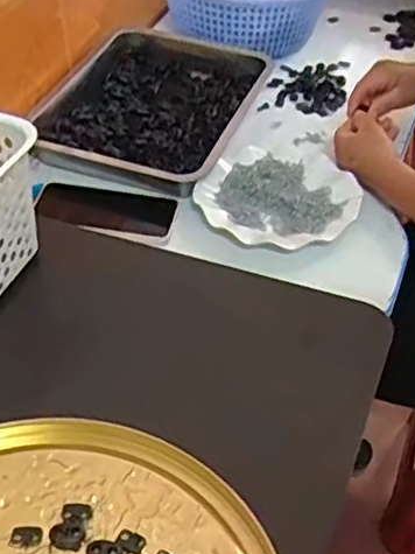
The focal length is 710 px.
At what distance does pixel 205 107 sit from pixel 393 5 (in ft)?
1.790

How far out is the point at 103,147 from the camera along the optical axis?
3.029ft

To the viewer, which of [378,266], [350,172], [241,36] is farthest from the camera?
[241,36]

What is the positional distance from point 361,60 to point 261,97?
8.25 inches

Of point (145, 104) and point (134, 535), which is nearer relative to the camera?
point (134, 535)

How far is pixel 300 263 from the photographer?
2.521 ft

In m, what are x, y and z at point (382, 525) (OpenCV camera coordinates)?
(0.307, 0.434, 1.203)

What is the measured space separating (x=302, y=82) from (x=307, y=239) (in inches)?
15.45

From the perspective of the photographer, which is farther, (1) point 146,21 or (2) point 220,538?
(1) point 146,21

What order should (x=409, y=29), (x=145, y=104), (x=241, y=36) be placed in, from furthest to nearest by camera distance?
(x=409, y=29)
(x=241, y=36)
(x=145, y=104)

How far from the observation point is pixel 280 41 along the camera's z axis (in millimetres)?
1130

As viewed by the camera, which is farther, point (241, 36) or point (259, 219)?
point (241, 36)

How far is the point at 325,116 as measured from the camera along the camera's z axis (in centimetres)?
104.1

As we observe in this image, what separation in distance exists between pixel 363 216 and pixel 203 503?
19.34 inches

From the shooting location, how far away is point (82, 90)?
3.287ft

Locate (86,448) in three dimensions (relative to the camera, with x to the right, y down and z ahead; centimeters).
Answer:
(-8.2, 11.6, 47.7)

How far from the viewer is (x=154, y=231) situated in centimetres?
83.2

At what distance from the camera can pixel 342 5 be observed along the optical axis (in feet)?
4.009

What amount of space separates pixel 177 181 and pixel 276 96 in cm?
29.0

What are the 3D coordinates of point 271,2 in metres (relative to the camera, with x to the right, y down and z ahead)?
(0.092, -0.387, 1.065)

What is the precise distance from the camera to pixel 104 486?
45.5 cm

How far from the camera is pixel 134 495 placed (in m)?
0.450

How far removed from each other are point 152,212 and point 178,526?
1.653 ft
